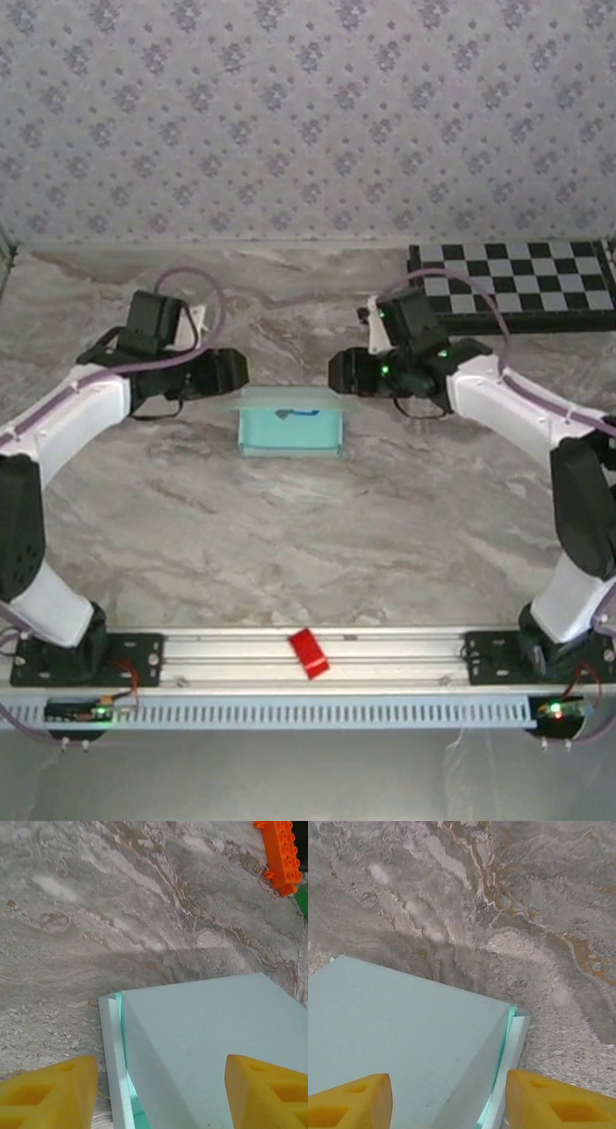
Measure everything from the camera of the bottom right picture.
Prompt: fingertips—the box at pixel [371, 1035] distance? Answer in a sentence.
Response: The Euclidean distance from the gripper fingertips to the box at pixel [371, 1035] is 7.8 centimetres.

